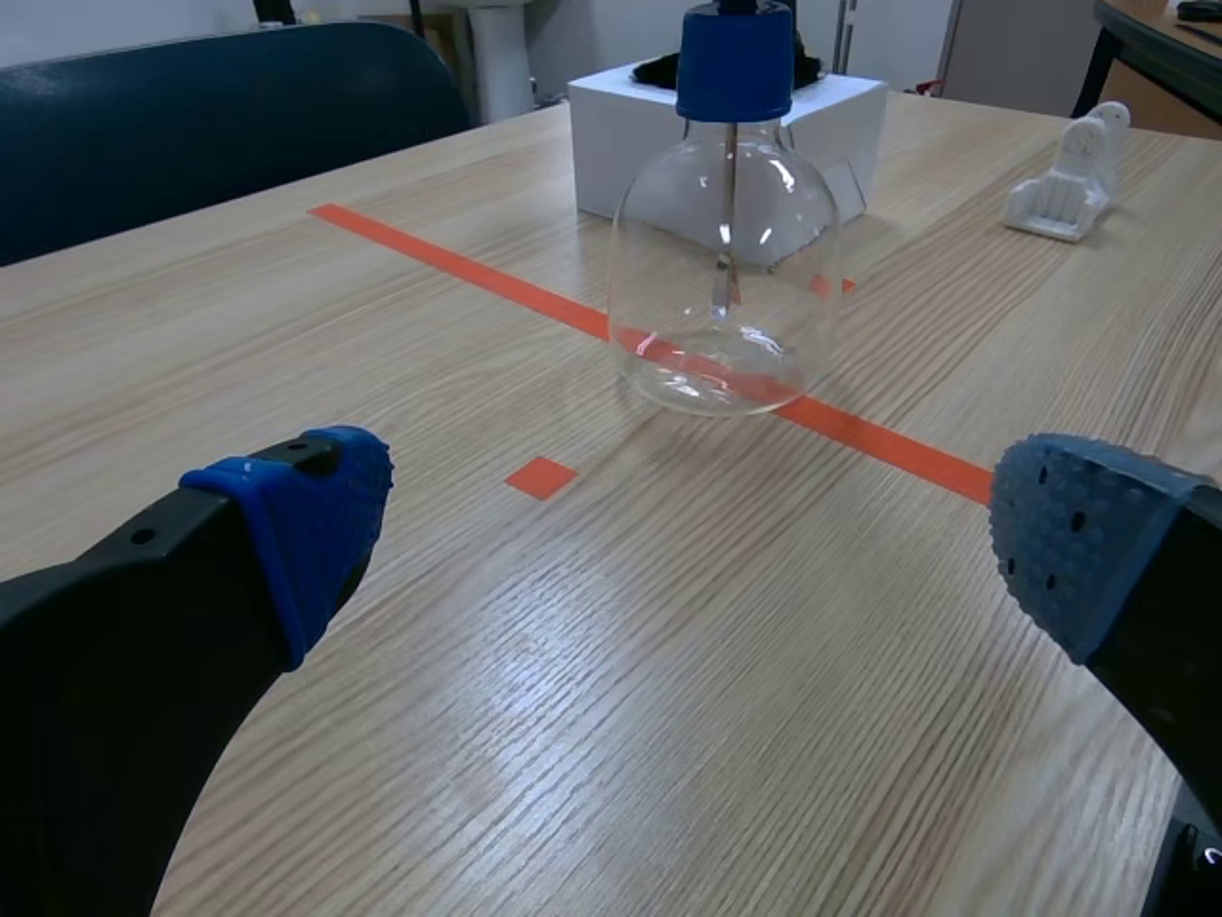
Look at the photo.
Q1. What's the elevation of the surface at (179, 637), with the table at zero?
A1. 12.2 cm

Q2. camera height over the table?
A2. 18.0 cm

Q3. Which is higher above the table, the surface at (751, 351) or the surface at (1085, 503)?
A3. the surface at (1085, 503)

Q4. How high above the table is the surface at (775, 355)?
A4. 3.3 cm

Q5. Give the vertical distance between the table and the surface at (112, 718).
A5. 12.3 cm

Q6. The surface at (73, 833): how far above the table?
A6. 11.9 cm

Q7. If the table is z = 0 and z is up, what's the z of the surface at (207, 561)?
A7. 12.5 cm

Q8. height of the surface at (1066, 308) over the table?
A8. 0.0 cm

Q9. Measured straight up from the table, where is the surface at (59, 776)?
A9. 12.4 cm

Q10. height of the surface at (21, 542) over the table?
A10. 0.0 cm

